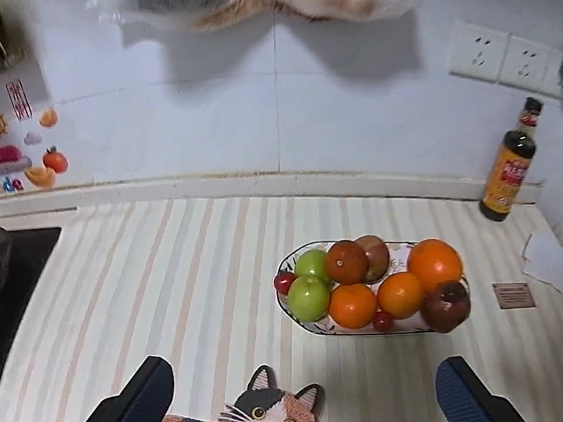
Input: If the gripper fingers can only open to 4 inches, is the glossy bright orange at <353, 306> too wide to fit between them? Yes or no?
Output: No.
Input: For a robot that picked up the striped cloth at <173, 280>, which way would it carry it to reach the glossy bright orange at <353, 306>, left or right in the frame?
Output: Right.
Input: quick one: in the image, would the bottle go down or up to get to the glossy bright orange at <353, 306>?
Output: Down.
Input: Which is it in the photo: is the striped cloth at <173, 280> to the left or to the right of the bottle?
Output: Left.
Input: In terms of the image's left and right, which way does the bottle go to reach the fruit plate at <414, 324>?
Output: Left.
